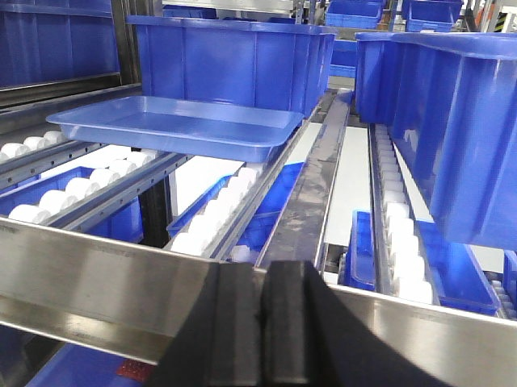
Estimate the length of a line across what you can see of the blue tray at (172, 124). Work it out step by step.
Real span: about 32.8 cm
Endpoints: (61, 112), (287, 138)
Span in pixels = sqrt((287 - 61)^2 + (138 - 112)^2) = 227 px
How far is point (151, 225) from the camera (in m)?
1.128
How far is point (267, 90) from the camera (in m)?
0.713
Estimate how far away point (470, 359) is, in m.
0.226
